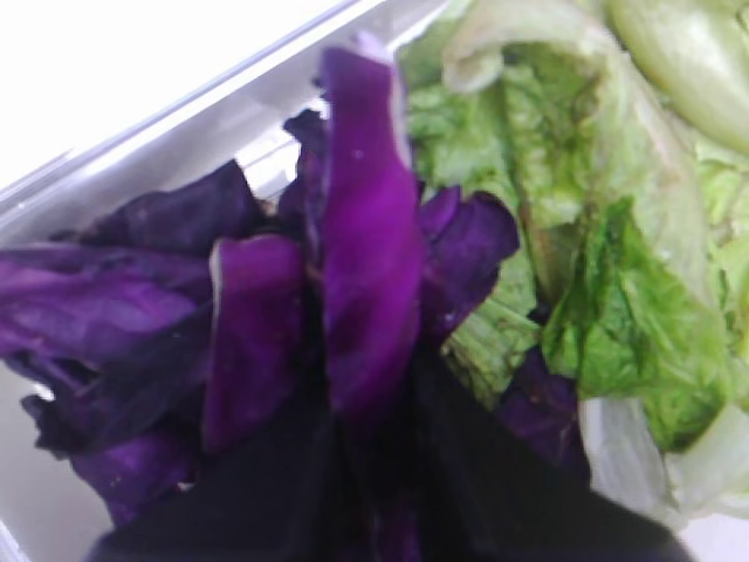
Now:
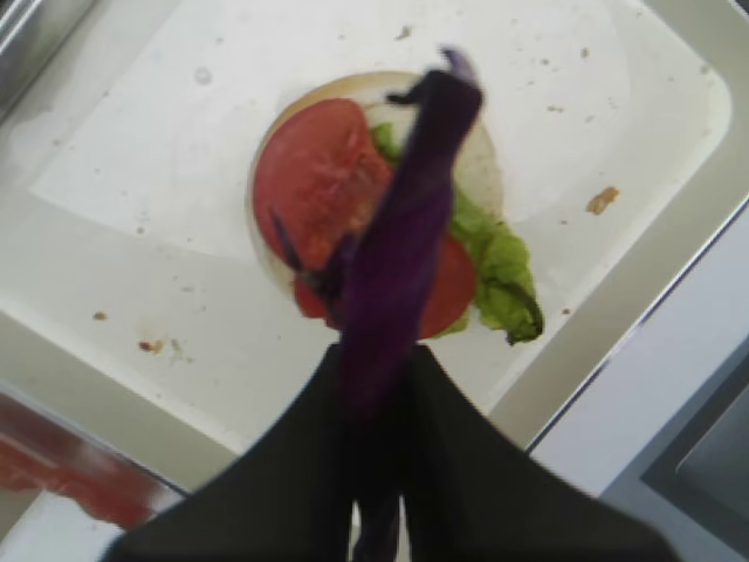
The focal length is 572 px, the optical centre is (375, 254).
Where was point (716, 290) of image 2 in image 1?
out of view
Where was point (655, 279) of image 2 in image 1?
out of view
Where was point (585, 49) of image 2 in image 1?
out of view
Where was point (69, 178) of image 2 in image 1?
out of view
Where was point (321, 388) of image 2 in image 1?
on the gripper
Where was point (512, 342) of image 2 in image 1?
out of view
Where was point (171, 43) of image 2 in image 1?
out of view
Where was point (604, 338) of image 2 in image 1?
out of view
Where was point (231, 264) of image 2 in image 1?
out of view
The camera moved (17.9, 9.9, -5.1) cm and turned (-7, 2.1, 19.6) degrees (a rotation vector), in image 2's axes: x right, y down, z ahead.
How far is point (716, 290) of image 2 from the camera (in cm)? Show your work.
In image 1: out of view, so can't triangulate
Depth by eye ≈ 24.0 cm
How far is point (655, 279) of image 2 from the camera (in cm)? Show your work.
In image 1: out of view, so can't triangulate
Depth by eye ≈ 21.9 cm
